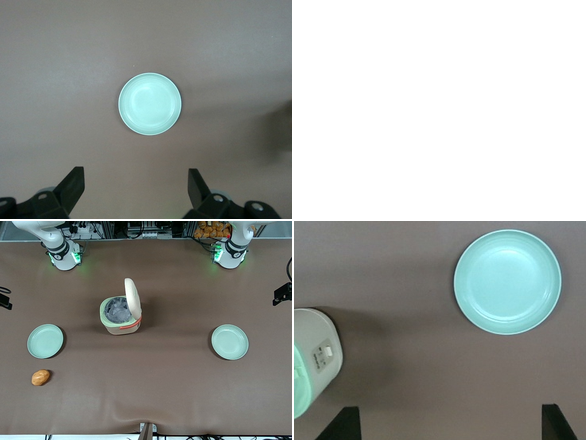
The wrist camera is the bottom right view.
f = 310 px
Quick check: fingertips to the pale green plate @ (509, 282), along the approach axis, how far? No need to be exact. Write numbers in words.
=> Forty-four centimetres
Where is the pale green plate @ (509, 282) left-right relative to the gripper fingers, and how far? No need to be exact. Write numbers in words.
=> Eight centimetres to the right
